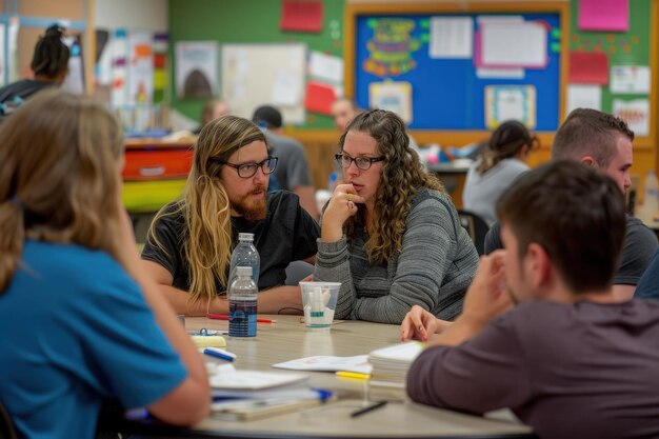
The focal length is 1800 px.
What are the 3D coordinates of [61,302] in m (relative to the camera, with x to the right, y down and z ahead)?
(-0.44, 0.14, 2.93)

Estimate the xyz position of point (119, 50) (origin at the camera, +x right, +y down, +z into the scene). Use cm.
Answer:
(-182, -147, 1554)

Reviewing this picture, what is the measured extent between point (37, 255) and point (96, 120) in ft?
0.85

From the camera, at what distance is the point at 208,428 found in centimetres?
305

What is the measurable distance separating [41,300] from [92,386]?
0.68 feet

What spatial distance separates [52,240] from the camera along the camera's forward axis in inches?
119

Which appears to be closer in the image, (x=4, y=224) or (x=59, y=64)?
(x=4, y=224)

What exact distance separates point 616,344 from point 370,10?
13942mm

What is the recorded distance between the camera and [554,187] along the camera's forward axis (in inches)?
124

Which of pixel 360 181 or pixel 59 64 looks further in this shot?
pixel 59 64

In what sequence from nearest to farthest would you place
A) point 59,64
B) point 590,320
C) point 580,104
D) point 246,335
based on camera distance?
point 590,320
point 246,335
point 59,64
point 580,104

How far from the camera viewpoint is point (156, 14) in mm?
17220

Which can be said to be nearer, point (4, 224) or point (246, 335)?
point (4, 224)

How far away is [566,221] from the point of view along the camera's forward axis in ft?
10.1

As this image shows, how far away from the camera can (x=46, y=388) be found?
300 cm

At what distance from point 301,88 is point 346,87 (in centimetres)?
44

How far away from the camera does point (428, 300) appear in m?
5.14

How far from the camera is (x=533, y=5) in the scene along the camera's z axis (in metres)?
16.2

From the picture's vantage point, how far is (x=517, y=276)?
3.23 m

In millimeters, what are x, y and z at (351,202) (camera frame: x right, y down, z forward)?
(65, -50, 5378)

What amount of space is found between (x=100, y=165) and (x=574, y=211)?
811 mm

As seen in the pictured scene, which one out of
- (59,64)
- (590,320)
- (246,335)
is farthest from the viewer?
(59,64)

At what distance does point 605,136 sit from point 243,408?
2.55 m
